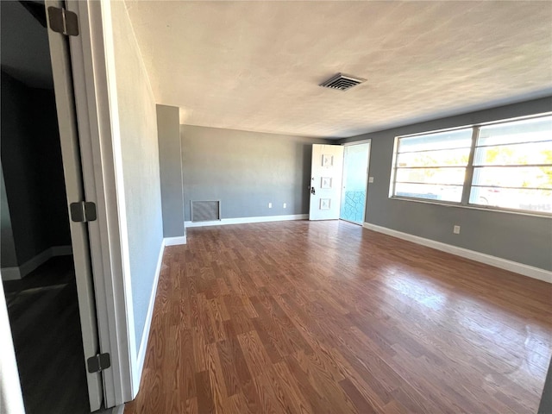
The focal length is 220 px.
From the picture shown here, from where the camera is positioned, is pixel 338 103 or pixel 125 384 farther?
pixel 338 103

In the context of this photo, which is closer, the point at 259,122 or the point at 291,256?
the point at 291,256

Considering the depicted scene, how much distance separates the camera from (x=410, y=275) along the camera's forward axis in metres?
2.83

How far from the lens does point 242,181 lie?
5.43 metres

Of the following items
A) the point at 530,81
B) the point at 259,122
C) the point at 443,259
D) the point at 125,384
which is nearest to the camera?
the point at 125,384

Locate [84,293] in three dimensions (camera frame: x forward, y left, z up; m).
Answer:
(1.05, 0.91, -0.41)

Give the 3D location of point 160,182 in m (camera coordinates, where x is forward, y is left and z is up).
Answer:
(3.57, 1.86, 0.40)

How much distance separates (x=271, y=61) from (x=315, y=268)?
2407mm

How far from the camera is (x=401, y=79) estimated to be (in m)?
2.32

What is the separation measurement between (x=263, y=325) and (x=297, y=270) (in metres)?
1.14

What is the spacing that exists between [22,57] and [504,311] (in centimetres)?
515

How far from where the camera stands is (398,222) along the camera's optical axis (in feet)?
15.0

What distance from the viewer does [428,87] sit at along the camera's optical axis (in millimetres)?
2504

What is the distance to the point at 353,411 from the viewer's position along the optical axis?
118cm

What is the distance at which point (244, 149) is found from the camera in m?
5.36

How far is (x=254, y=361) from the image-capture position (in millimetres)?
1468

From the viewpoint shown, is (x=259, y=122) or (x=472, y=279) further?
(x=259, y=122)

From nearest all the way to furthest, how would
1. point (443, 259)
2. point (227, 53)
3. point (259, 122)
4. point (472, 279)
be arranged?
point (227, 53), point (472, 279), point (443, 259), point (259, 122)

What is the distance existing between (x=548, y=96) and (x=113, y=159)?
14.7 feet

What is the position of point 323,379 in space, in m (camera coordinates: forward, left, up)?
(1.35, -0.29, -1.06)

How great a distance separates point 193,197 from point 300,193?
9.17 feet

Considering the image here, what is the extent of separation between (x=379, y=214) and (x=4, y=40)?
19.0ft

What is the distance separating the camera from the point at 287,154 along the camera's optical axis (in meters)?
5.82
